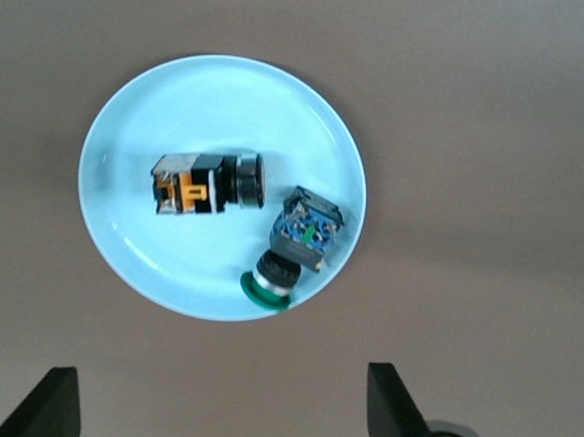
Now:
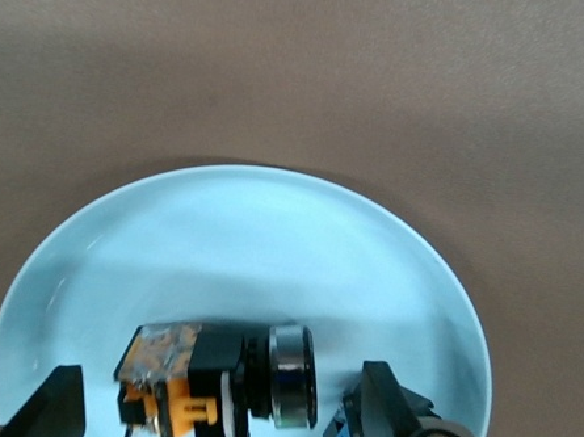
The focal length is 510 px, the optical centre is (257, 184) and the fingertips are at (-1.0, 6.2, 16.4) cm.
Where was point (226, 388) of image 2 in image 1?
[211, 179]
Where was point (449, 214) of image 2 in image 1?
[347, 92]
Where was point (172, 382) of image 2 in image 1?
[182, 175]
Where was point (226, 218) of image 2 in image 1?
[214, 89]
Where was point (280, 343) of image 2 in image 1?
[243, 162]
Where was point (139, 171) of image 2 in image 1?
[162, 59]
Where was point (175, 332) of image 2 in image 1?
[184, 156]
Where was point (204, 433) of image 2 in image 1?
[199, 206]
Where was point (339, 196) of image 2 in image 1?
[282, 77]
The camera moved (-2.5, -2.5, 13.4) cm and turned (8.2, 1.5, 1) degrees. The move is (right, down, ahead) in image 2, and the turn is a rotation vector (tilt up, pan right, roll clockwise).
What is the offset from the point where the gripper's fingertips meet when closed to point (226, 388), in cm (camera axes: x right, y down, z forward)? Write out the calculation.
Same point in image 1: (211, 179)
Lens distortion: small
Without the rotation = (211, 179) rotated by (-8.2, -1.5, -1) degrees = (198, 253)
Shift in y = 253 - 388 = -135 px
Pixels from centre = 253 - 184 = 69 px
Depth = (focal length · move down - pixels from centre · move ahead) / shift = (510 · (-2.5) - 69 · 13.4) / (-135) = (-1275 - 924.6) / (-135) = -2199.6 / (-135) = 16.3 cm
Right of the camera = (x - centre x) · depth / focal length = (226 - 257) · 16.3 / 510 = -1.0 cm
Down from the camera = (y - centre y) · depth / focal length = (388 - 184) · 16.3 / 510 = 6.5 cm
From the fingertips = (right, down, depth) - fingertips = (-1.0, 6.5, 16.3) - (-1.0, 6.2, 16.4) = (0.0, 0.3, -0.1) cm
Between the fingers? yes
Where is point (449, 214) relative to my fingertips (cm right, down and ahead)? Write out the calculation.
Same point in image 1: (347, 92)
Lens distortion: small
Without the rotation = (347, 92) rotated by (-8.2, -1.5, -1) degrees = (331, 165)
Shift in x = 331 - 449 = -118 px
Pixels from centre = 331 - 257 = 74 px
Depth = (focal length · move right - pixels from centre · move ahead) / shift = (510 · (-2.5) - 74 · 13.4) / (-118) = (-1275 - 991.6) / (-118) = -2266.6 / (-118) = 19.2 cm
Right of the camera = (x - centre x) · depth / focal length = (449 - 257) · 19.2 / 510 = 7.2 cm
Down from the camera = (y - centre y) · depth / focal length = (214 - 184) · 19.2 / 510 = 1.1 cm
From the fingertips = (right, down, depth) - fingertips = (7.2, 1.1, 19.2) - (-1.0, 6.2, 16.4) = (8.2, -5.1, 2.8) cm
Between the fingers? no
